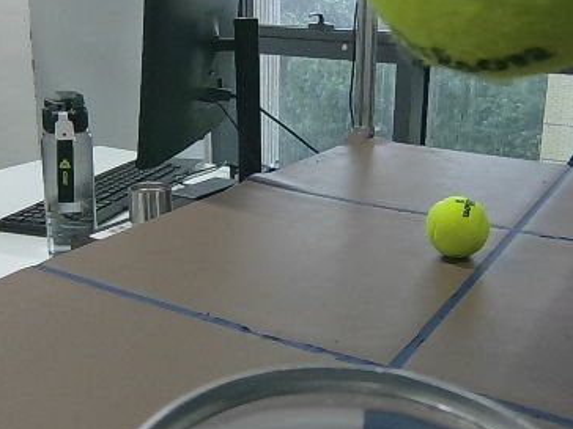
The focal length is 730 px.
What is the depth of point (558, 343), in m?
0.612
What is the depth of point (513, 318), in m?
0.658
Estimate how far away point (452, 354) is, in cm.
59.0
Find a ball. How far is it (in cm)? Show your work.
Position in the image: (457, 220)
Opposite edges: (444, 199), (471, 253)
Size in pixels = sqrt((471 - 444)^2 + (253 - 199)^2) = 60 px
Physical size: about 6.5 cm
Distance from the camera = focal length * physical size / size in pixels = 730 * 6.5 / 60 = 79.1 cm
